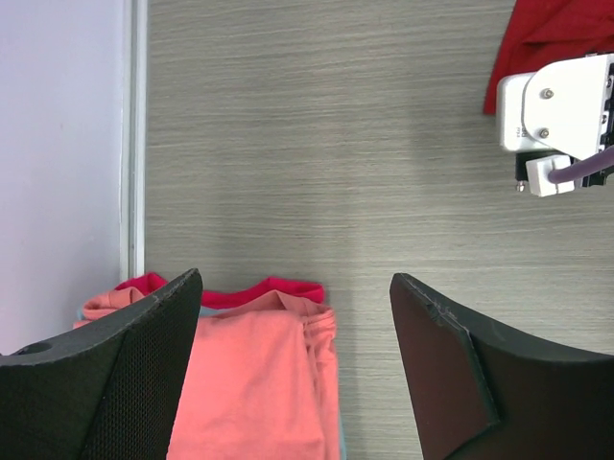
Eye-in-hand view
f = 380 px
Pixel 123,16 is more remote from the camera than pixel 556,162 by 0.27 m.
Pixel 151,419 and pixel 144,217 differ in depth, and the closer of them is pixel 151,419.
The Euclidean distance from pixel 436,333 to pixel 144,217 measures 0.40 m.
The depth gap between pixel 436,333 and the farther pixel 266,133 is 0.31 m.
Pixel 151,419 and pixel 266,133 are 0.35 m apart.
